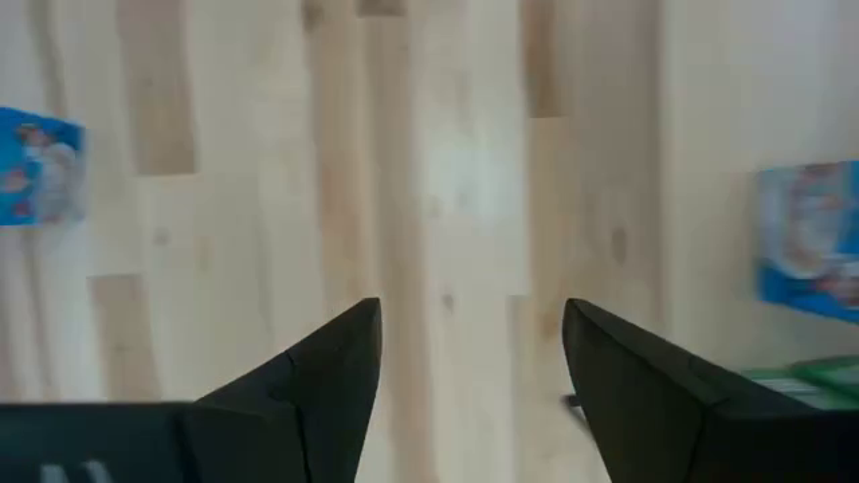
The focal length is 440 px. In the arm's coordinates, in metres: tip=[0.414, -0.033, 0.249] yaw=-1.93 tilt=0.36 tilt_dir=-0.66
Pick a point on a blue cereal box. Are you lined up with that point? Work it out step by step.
Blue cereal box: pixel (40, 140)
Going straight down, the gripper lands at: (414, 263)
Gap right in the picture ≈ -0.250 m
Gap up in the picture ≈ 0.086 m
Picture right, in the arm's axes = (cos(yaw), sin(yaw)) = (cos(-1.93), sin(-1.93)) = (-0.352, -0.936)
Picture up, in the arm's axes = (-sin(yaw), cos(yaw)) = (0.936, -0.352)
Move = gap right · picture right + gap up · picture up = -0.250 · (-0.352, -0.936) + 0.086 · (0.936, -0.352) = (0.168, 0.204) m
New position = tip + move = (0.414, -0.033) + (0.168, 0.204) = (0.582, 0.171) m
Length of the move = √(0.168² + 0.204²) = 0.264 m
Lined up (within 0.02 m)? 0.264 ≥ 0.02, so no
